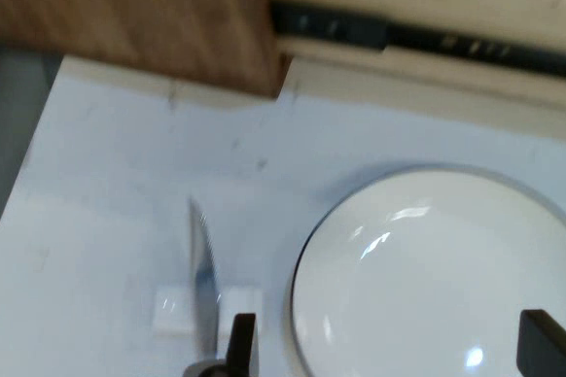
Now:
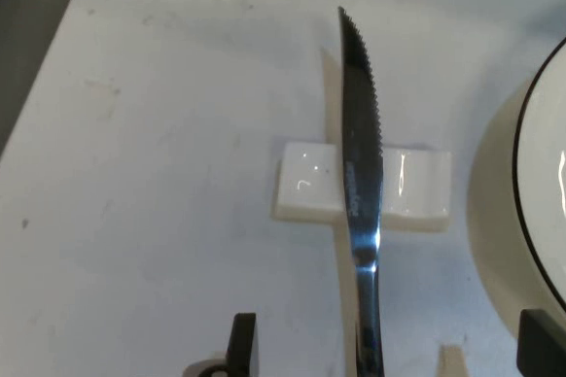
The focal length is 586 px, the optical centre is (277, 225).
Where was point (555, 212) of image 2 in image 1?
[324, 339]
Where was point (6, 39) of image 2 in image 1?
out of view
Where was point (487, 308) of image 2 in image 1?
out of view
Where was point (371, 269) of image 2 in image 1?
hidden
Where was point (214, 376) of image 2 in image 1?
on the gripper
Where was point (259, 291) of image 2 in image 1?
out of view
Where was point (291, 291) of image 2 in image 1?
out of view
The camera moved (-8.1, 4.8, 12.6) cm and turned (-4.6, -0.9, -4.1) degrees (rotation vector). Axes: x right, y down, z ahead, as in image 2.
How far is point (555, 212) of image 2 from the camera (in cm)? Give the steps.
In image 1: (324, 339)
Lens distortion: small
Without the rotation = (324, 339) rotated by (4.6, 0.9, 4.1) degrees = (326, 294)
Disparity in x = 326 - 555 = -229 px
Pixels from centre = 326 - 277 = 49 px
Depth = (focal length × move right - pixels from centre × move ahead) / disparity = (586 × (-8.1) - 49 × 12.6) / (-229) = (-4746.6 - 617.4) / (-229) = -5364 / (-229) = 23.4 cm
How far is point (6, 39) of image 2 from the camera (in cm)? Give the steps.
In image 1: out of view, so can't triangulate
Depth by eye ≈ 32.0 cm
